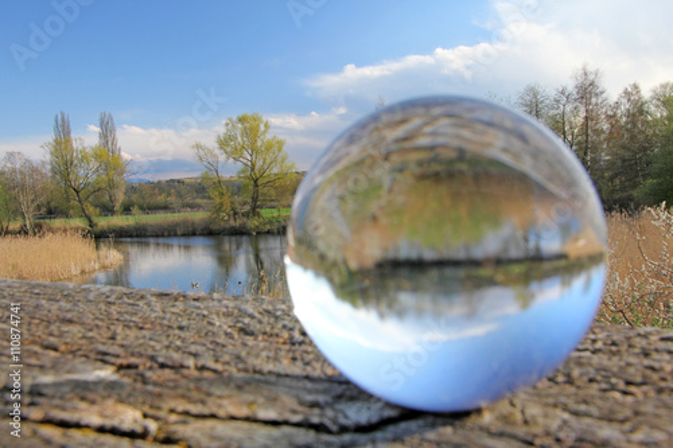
The transparent sphere measures eighty millimetres across.
Relative to the camera, the transparent sphere sits at a depth of one hundred twenty-one millimetres.
